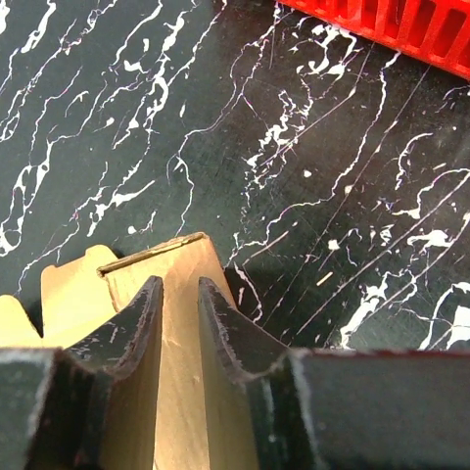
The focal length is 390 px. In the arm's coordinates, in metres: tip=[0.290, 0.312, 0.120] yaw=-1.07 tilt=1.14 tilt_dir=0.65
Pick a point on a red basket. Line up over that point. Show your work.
Red basket: pixel (448, 34)
Where the gripper would land: (189, 291)
Gap right in the image ≈ 0.128 m
Gap up in the image ≈ 0.134 m
Image right, in the arm's axes = (cos(yaw), sin(yaw)) = (cos(-1.07), sin(-1.07)) = (0.480, -0.877)
Image up, in the arm's axes = (-sin(yaw), cos(yaw)) = (0.877, 0.480)
Move = gap right * image right + gap up * image up = 0.128 * (0.480, -0.877) + 0.134 * (0.877, 0.480) = (0.179, -0.048) m
New position = tip + move = (0.290, 0.312) + (0.179, -0.048) = (0.469, 0.264) m
Distance to move = sqrt(0.179^2 + (-0.048)^2) = 0.185 m
Already lined up (within 0.02 m)? 0.185 >= 0.02, so no
